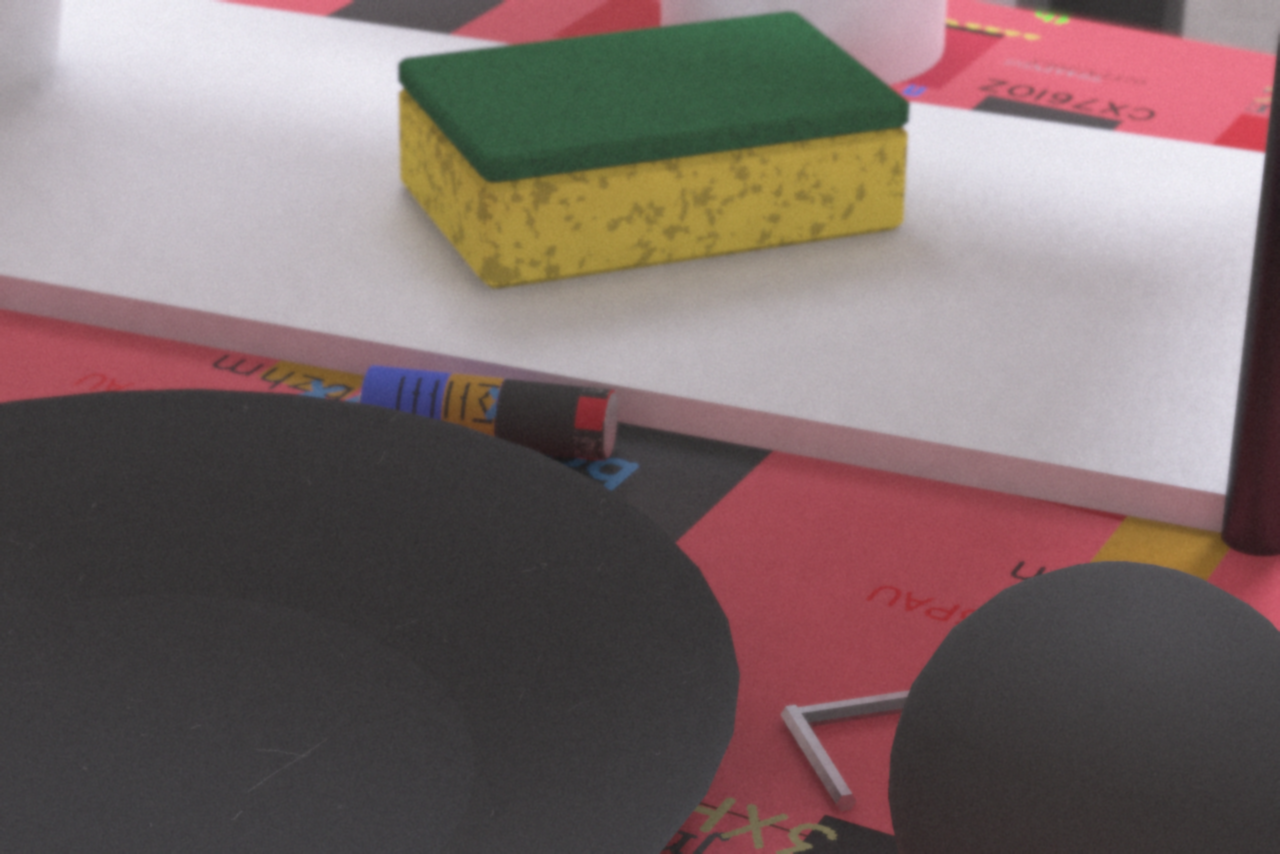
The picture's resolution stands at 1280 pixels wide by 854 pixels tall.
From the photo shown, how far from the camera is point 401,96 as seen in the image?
70.1 centimetres

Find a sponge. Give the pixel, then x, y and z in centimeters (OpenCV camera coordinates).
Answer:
[650, 147], at (0.2, -6.0, 66.1)

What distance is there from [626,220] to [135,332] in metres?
0.109

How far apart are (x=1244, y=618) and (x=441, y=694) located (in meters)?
0.151

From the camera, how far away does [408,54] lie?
0.792 m

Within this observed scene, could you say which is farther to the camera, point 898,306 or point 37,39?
point 37,39

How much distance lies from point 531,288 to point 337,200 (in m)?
0.066

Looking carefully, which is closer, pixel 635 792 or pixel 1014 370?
pixel 635 792

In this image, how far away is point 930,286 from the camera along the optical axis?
2.196 feet

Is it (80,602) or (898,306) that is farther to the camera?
(898,306)

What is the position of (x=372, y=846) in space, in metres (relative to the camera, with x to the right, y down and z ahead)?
(-0.042, 0.067, 0.488)

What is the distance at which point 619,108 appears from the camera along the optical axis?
0.675 m

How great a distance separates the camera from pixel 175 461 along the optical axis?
575 millimetres

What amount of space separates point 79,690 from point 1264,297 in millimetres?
223

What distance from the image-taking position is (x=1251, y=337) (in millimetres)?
566

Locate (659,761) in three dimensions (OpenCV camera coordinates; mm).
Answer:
(3, 52, 482)

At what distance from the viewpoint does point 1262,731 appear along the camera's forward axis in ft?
1.398

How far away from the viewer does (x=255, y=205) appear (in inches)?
27.71
